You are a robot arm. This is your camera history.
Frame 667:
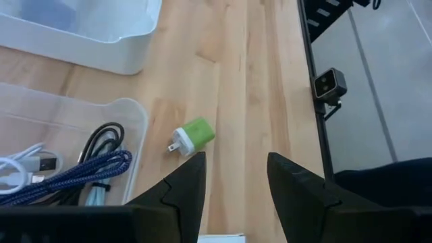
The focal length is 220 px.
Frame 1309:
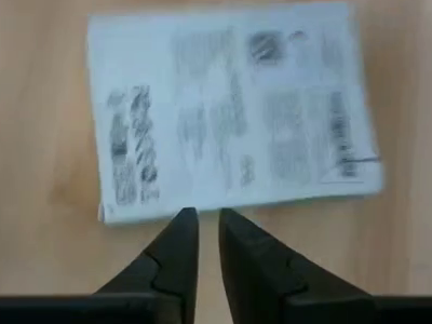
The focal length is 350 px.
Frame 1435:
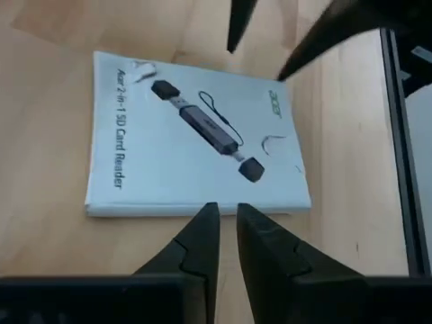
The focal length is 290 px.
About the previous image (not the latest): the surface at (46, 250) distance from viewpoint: 14.2 cm
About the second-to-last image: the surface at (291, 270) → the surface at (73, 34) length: 14.6 cm
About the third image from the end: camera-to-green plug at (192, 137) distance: 24.4 cm
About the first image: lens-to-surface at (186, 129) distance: 24.4 cm
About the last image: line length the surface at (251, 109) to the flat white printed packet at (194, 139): 4.5 cm
